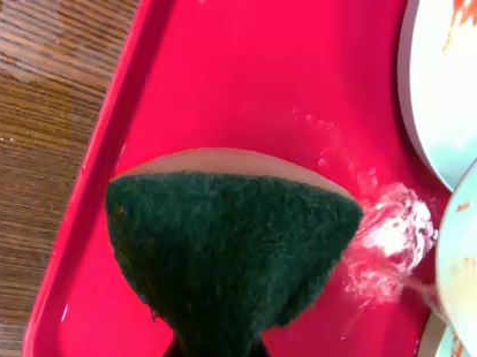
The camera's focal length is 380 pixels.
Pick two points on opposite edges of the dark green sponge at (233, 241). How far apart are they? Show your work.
Actual size: about 3.8 cm
Endpoints: (172, 173), (298, 313)
Size in the image = sqrt((298 - 172)^2 + (313 - 173)^2) = 188 px
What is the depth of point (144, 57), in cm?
15.6
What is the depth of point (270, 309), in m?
0.072
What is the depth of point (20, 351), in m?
0.169
